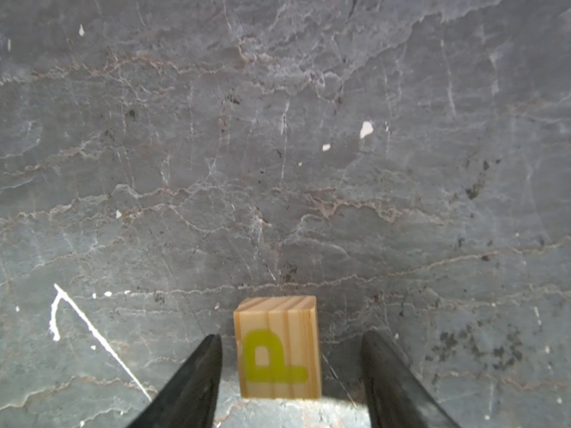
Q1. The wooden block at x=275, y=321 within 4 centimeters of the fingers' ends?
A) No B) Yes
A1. B) Yes

